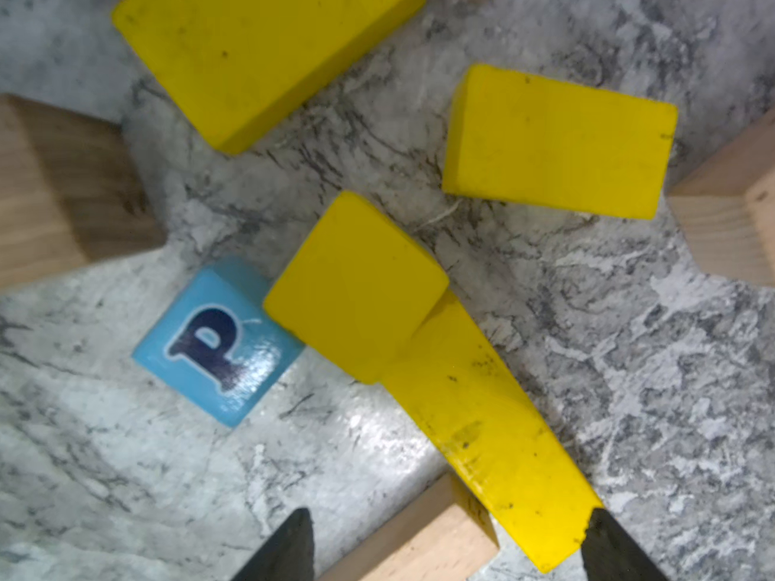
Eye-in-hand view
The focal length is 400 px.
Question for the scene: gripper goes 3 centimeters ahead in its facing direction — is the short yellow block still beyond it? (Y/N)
N.
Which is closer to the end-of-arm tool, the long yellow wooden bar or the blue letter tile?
long yellow wooden bar
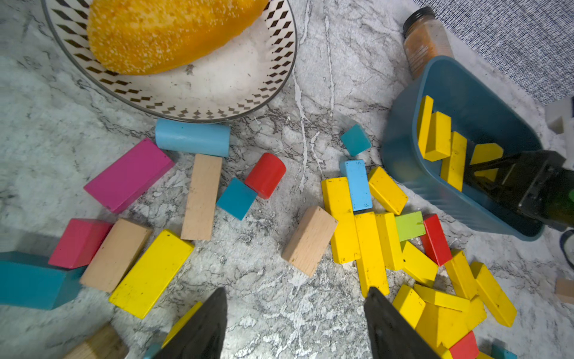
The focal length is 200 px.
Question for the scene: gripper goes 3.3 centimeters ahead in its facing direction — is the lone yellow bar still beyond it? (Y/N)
Y.
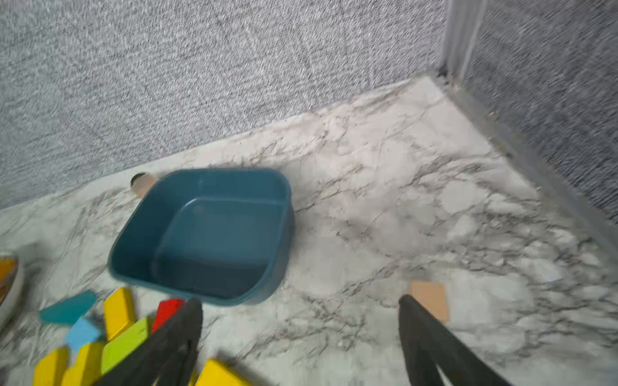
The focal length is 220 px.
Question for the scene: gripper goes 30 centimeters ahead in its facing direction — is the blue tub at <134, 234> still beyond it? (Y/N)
N.
